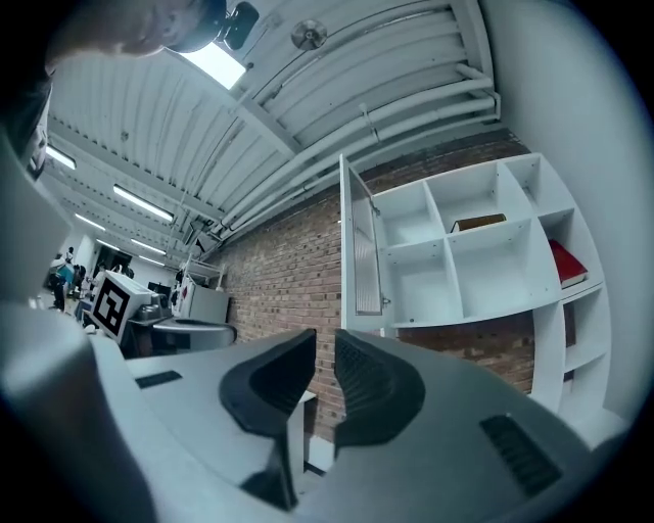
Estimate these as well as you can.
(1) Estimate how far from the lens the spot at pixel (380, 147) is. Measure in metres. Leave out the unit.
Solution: 1.065
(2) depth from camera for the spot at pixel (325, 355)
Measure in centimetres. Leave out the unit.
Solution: 93.6
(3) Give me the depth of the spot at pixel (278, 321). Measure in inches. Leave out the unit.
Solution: 50.3
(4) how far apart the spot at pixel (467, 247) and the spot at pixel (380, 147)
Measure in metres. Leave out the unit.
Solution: 1.000
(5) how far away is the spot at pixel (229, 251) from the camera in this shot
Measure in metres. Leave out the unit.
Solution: 2.509
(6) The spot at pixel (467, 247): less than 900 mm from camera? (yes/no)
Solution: yes
